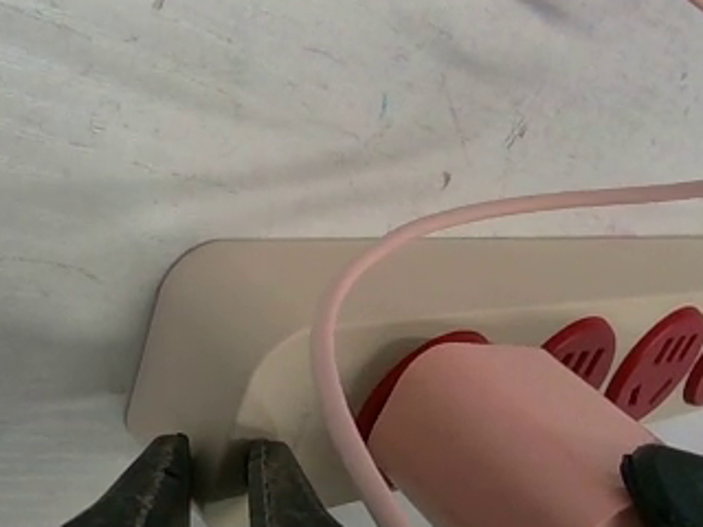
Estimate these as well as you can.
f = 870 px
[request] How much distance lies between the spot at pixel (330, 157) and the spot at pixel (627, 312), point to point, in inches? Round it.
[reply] About 3 in, straight-line.
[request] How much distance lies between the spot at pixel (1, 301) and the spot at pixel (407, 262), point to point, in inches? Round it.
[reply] About 3 in, straight-line.
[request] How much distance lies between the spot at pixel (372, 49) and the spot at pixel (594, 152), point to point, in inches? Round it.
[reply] About 3 in, straight-line.
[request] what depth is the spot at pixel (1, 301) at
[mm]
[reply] Approximately 130 mm.
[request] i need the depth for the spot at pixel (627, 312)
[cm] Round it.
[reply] Close to 21 cm.
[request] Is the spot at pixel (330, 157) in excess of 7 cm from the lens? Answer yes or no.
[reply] Yes.
